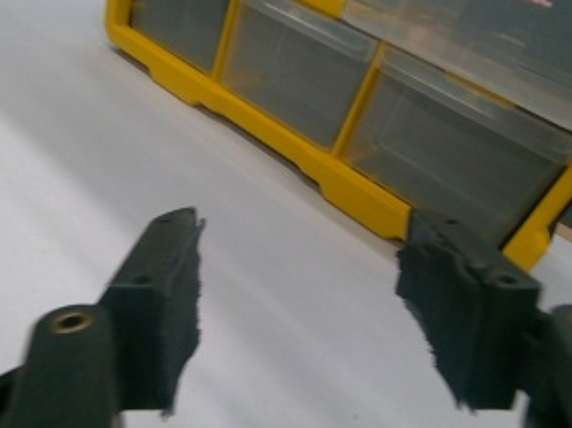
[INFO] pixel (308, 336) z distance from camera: 21 cm
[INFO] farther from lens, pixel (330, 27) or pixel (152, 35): pixel (152, 35)
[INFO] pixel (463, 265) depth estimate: 8 cm
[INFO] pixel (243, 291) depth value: 21 cm
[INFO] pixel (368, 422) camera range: 18 cm
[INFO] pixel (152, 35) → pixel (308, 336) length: 30 cm
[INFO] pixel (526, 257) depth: 25 cm
